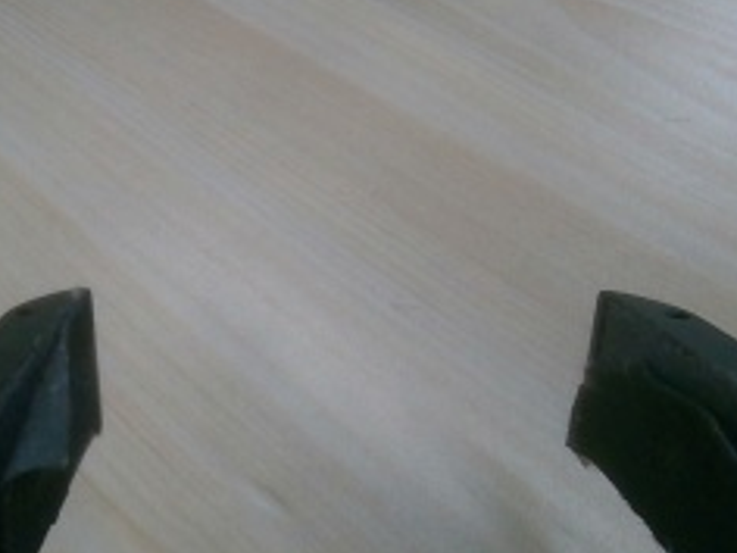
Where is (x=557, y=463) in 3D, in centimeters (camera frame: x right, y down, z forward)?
(3.5, 3.6, 13.4)

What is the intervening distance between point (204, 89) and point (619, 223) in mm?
114

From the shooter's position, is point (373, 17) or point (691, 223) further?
point (373, 17)

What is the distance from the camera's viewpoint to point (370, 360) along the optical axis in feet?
0.476

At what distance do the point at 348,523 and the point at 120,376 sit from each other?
58 millimetres

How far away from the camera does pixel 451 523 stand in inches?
5.05

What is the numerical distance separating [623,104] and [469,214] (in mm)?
53

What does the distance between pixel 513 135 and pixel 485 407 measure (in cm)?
7.4

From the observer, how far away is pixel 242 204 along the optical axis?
16.7 centimetres

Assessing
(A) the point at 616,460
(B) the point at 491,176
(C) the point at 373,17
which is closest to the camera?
(A) the point at 616,460

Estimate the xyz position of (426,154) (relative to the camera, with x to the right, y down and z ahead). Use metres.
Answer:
(0.014, -0.031, 0.175)

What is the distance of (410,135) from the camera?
0.178 m

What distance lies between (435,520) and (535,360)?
0.129ft

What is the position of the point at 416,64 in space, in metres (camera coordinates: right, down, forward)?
(0.013, -0.059, 0.192)

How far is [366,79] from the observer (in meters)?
0.189

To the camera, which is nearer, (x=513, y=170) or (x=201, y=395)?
(x=201, y=395)

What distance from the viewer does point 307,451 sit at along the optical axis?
0.135 meters

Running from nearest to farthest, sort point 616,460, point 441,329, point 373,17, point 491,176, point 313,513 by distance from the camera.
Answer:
point 616,460 → point 313,513 → point 441,329 → point 491,176 → point 373,17

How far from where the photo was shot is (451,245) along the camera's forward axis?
0.526 ft

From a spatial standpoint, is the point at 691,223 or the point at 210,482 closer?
the point at 210,482

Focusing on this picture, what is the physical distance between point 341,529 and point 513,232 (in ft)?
0.254

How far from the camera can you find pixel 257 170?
17.3 cm

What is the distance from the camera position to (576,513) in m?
0.130
